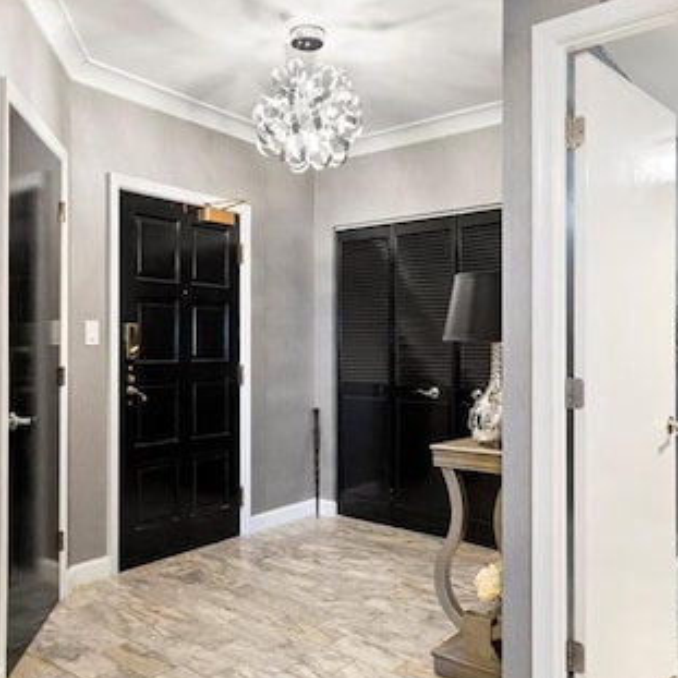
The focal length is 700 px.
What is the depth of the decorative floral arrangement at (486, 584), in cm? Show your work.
Edge pixels: (489, 562), (490, 603)
Real size: about 14.2 cm
Apparent size = sqrt((490 - 489)^2 + (603 - 562)^2) = 41 px
Depth = focal length * real size / apparent size = 700 * 14.2 / 41 = 242.4 cm
